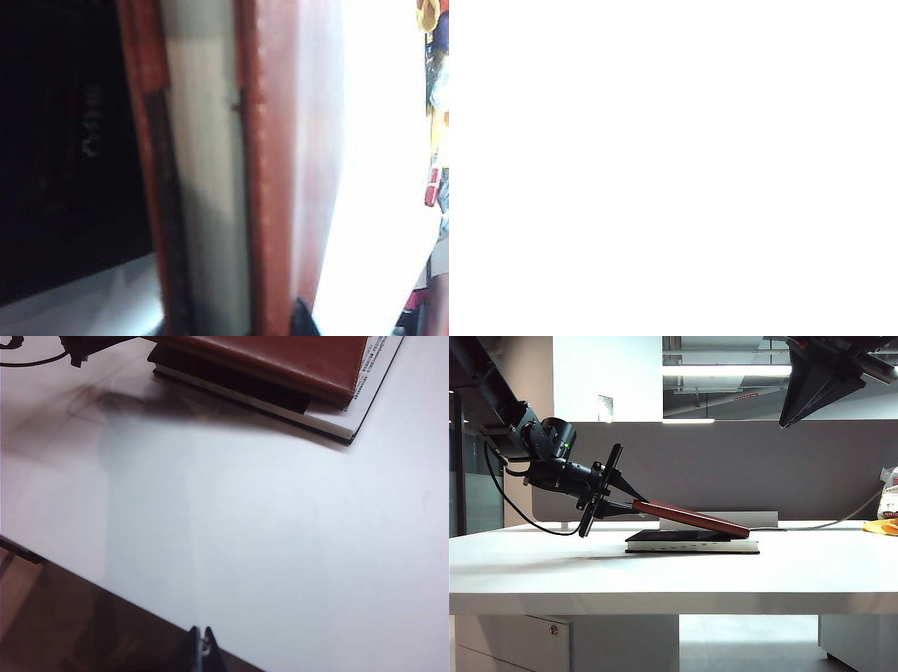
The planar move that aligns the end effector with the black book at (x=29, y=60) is 5.3 centimetres to the left and 2.9 centimetres up.
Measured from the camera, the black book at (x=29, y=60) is 12.2 centimetres away.
